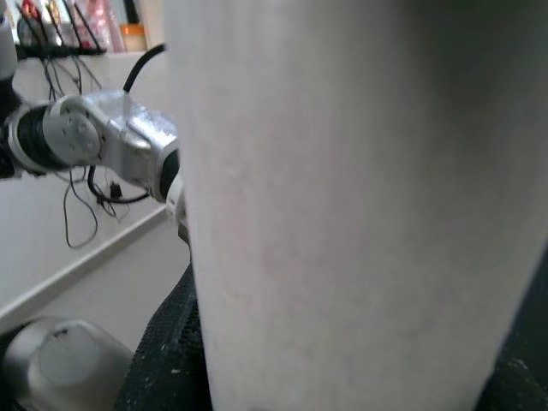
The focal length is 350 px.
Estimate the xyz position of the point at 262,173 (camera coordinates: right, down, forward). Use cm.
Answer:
(-0.2, -0.4, 4.9)

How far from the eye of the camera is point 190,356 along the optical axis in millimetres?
64

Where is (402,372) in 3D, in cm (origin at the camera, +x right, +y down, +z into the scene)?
(2.1, 2.8, 5.7)

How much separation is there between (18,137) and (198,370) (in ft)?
1.06

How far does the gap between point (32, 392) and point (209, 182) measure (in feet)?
1.24

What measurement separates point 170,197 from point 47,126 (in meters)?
0.15

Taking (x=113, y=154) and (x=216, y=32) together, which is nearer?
(x=216, y=32)

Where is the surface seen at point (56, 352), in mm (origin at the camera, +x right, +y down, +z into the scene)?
(-212, 146, 332)

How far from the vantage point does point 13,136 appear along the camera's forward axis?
0.30 meters

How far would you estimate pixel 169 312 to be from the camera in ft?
0.23

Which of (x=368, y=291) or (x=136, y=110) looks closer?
(x=368, y=291)

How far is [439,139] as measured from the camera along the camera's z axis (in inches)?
1.71

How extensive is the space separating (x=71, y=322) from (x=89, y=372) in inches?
2.13

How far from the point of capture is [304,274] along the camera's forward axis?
5.2 cm

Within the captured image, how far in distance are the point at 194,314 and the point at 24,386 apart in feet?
1.15

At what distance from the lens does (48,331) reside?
1.099 feet

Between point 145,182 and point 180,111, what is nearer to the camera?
point 180,111

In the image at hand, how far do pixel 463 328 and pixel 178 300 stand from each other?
52mm

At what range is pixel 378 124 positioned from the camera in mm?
43

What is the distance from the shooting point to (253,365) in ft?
0.20

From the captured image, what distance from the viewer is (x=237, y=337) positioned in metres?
0.06
